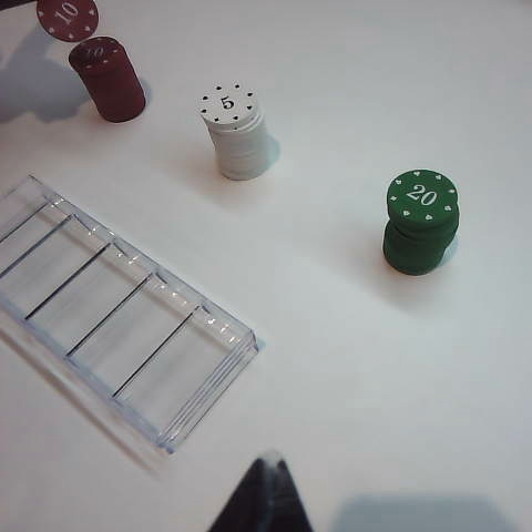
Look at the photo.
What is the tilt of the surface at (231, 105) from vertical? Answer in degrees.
89
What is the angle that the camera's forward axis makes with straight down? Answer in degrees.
33
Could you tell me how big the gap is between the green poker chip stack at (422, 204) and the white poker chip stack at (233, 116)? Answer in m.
0.103
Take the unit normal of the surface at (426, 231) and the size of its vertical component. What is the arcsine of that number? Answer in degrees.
1
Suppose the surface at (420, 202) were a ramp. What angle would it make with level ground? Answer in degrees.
1
